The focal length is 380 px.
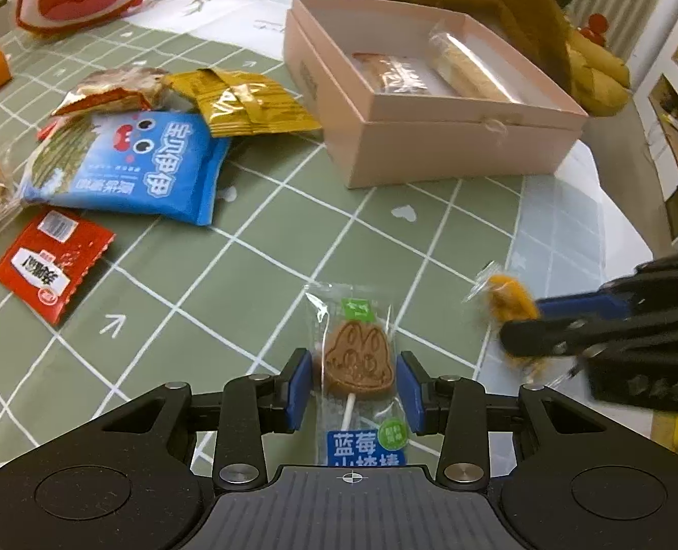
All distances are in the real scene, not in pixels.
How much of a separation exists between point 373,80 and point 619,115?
3.428 meters

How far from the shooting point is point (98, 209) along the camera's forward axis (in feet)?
0.611

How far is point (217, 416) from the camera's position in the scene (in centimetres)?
9.0

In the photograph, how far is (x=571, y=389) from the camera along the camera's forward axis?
18.2cm

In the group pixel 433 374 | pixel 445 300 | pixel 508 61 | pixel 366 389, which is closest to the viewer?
pixel 366 389

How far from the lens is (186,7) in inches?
15.25

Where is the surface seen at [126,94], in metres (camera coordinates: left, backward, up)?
(0.141, -0.202, 0.118)

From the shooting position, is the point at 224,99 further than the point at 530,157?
No

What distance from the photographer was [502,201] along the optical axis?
25.4cm

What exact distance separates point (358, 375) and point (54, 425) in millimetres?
144

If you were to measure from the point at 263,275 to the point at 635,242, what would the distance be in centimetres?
31.9

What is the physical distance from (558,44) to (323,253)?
0.655m

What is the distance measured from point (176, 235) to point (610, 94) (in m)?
2.055

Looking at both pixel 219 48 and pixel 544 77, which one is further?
pixel 219 48

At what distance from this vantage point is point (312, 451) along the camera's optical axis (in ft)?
0.471

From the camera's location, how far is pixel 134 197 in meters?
0.186

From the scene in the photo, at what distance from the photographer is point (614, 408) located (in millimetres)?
177

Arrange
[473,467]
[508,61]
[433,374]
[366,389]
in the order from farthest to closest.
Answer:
[508,61] > [433,374] > [366,389] > [473,467]

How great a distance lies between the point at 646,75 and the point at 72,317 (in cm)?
462.5

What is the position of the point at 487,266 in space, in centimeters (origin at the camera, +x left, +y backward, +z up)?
(-8.8, -21.4, 0.5)

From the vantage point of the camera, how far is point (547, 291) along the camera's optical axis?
0.714ft

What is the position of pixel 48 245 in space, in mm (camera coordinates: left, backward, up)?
(168, -174, 16)

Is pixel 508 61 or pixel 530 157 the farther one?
pixel 508 61
